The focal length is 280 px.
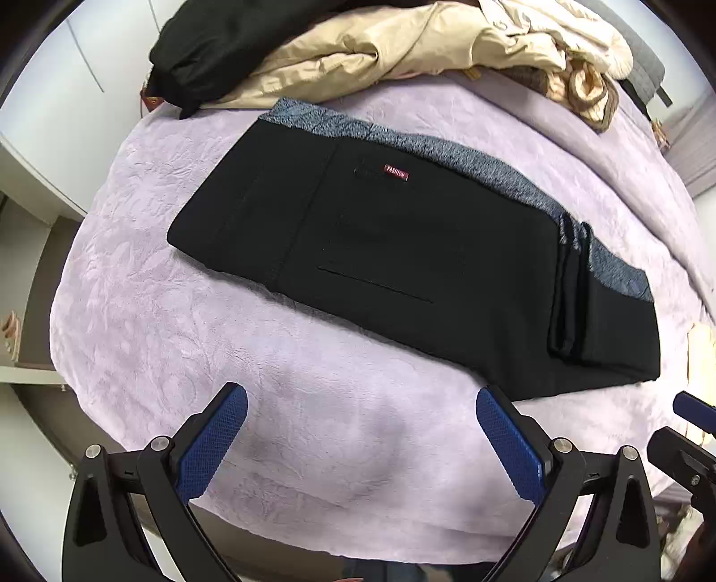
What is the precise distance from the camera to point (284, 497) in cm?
17.0

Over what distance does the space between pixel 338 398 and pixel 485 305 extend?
14.1 cm

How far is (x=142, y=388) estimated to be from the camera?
0.167m

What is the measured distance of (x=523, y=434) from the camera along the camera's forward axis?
7.2 cm

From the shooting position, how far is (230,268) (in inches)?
7.45

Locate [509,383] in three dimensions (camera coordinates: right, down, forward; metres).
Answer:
(0.123, 0.066, 0.197)

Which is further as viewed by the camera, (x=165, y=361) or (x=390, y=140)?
(x=390, y=140)

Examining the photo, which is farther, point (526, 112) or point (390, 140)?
point (526, 112)

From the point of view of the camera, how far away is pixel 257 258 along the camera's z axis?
19.3 cm

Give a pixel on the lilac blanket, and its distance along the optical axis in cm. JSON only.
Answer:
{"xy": [313, 425], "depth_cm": 18.7}

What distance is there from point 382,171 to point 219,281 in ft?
0.539

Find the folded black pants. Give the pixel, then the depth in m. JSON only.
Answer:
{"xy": [403, 251], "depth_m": 0.215}

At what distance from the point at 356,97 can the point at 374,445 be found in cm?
35.1

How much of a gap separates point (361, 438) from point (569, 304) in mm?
226

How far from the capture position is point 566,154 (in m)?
0.299

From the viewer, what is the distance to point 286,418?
18.6cm

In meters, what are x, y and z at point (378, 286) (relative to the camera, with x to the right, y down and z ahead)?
(0.014, -0.013, 0.208)

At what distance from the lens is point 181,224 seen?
181 mm
